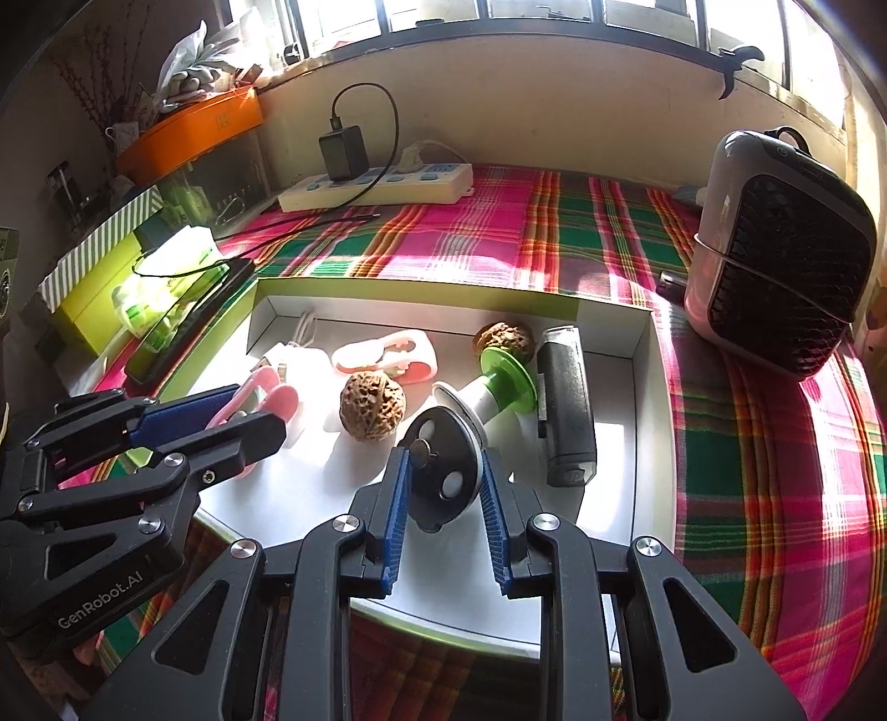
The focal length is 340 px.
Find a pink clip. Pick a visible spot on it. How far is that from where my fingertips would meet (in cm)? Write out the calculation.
Where the fingertips would meet: pixel (443, 466), depth ≈ 12.9 cm
Pink clip: pixel (383, 354), depth ≈ 16.0 cm
Forward = object depth - fingertip depth = 16.0 - 12.9 = 3.1 cm
Right of the fingertips ≈ -2.8 cm
Down from the fingertips ≈ -4.5 cm
Total distance = sqrt(forward^2 + right^2 + down^2) = sqrt(3.1^2 + (-2.8)^2 + (-4.5)^2) = 6.1 cm
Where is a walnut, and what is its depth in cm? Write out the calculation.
Position in the image: (374, 401)
Opposite edges: (372, 371), (372, 440)
Size in pixels = 440 - 371 = 69 px
True size ≈ 2.9 cm
Distance from the camera = focal length * true size / size in pixels = 340 * 2.9 / 69 = 14.3 cm
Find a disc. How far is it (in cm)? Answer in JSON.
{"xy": [444, 449], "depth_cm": 11.5}
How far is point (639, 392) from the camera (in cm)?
14.3
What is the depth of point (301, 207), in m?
0.383
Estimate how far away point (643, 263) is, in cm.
22.5
